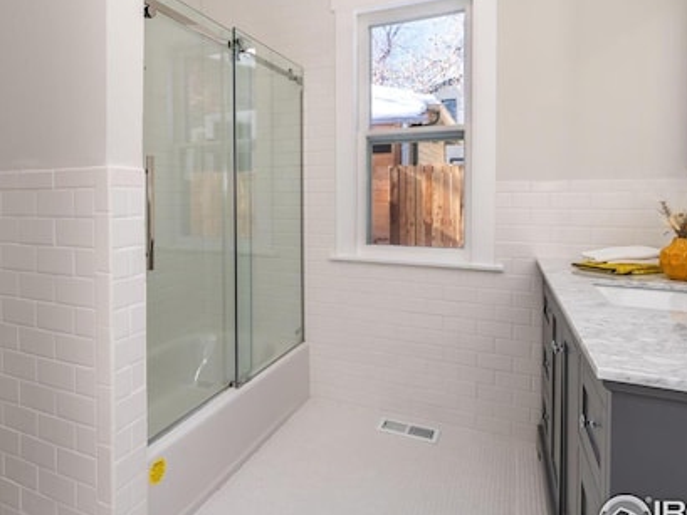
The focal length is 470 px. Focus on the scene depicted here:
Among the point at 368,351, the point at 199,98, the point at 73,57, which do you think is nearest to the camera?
the point at 73,57

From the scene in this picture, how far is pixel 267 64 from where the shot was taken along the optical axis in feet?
7.88

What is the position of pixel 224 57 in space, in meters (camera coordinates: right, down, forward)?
(-0.56, -0.93, 2.06)

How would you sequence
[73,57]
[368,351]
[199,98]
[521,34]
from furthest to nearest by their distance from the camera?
[368,351] > [521,34] > [199,98] > [73,57]

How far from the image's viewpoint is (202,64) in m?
1.93

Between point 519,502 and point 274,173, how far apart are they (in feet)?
6.00

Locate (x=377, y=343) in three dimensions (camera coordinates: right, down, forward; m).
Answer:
(0.16, 0.46, 2.69)

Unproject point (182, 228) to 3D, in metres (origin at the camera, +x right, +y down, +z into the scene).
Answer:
(-0.73, -0.13, 2.00)

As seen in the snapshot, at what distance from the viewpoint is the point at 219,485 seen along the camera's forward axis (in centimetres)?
194

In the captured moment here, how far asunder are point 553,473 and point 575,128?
1.45 m

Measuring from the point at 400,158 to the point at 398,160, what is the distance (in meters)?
0.01

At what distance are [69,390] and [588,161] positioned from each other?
2.29 meters

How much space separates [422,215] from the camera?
2666mm

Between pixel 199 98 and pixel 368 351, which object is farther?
pixel 368 351

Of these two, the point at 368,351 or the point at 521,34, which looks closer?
the point at 521,34

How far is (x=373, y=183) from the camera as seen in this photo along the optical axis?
2721 millimetres

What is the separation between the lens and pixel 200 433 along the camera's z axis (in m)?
1.82

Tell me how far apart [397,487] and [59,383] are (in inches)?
55.0

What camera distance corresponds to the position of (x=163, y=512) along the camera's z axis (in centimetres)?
162

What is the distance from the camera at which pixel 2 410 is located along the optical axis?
1357 mm

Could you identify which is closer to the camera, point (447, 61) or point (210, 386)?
point (210, 386)

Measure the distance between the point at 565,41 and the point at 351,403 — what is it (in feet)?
6.92

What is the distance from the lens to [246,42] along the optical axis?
220 centimetres
